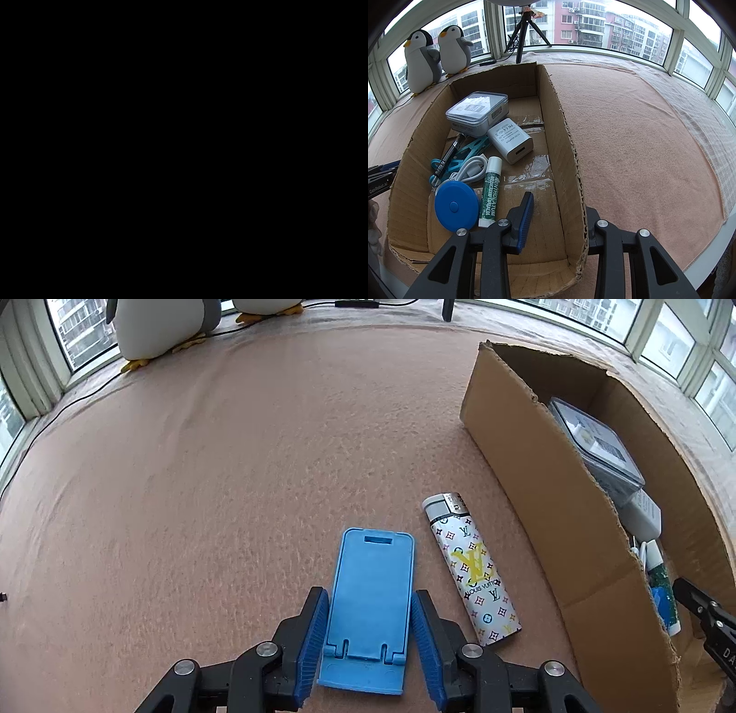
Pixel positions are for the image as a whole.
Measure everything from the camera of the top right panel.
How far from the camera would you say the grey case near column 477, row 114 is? 5.6 in.
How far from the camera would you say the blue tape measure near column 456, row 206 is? 4.1 in.
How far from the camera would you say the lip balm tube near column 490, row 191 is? 4.6 in.
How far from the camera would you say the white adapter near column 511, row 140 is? 5.7 in.
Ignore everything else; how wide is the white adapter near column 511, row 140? 1.4 in.
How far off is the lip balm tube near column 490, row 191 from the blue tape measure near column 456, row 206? 1.5 in.
